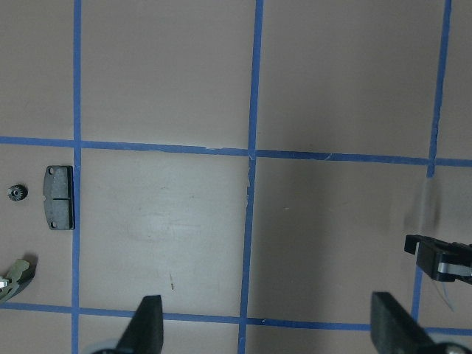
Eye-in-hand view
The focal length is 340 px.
[request] my fingertips and the small black toothed bearing gear, less than 60cm apart?
[reply] Yes.
